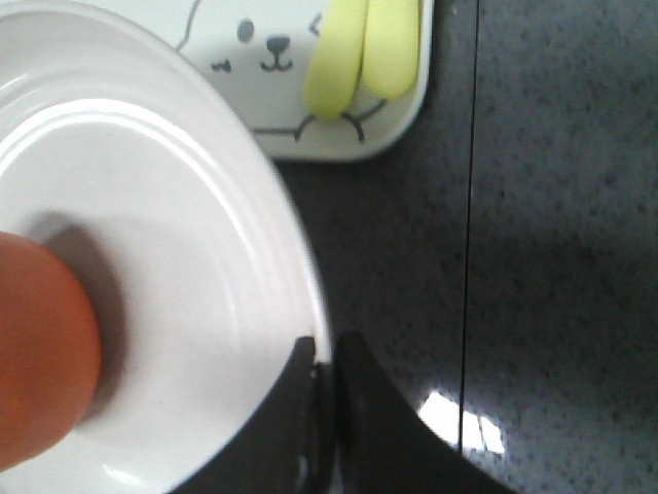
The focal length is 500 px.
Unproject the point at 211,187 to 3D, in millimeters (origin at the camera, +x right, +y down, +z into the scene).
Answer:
(-29, -12, 129)

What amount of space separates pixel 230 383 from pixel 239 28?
17.7cm

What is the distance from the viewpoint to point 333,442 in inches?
3.93

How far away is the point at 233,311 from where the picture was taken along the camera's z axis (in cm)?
13.3

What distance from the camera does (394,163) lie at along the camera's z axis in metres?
0.216

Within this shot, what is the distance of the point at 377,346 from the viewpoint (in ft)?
0.694

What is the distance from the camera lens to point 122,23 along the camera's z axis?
0.377 ft

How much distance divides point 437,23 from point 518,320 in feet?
0.415

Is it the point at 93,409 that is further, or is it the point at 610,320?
the point at 610,320

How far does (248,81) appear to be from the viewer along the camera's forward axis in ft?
0.789

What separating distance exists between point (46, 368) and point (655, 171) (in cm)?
20.6

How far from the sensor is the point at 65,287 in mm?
144

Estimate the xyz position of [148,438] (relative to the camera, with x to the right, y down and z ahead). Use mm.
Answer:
(-51, 58, 146)

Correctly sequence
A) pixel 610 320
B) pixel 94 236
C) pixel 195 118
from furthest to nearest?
pixel 610 320 → pixel 94 236 → pixel 195 118

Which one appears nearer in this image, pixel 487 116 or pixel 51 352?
pixel 51 352

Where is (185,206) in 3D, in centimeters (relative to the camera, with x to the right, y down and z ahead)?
(-3.7, -0.8, 13.3)

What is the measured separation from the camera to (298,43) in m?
0.233

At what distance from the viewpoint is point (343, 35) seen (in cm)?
21.7

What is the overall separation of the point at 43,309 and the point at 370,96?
0.146m

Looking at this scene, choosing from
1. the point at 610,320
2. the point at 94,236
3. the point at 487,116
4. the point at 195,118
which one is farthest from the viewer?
the point at 487,116

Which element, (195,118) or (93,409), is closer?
(195,118)

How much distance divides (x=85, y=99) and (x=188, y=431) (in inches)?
3.72

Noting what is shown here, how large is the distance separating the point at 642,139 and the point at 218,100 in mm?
158
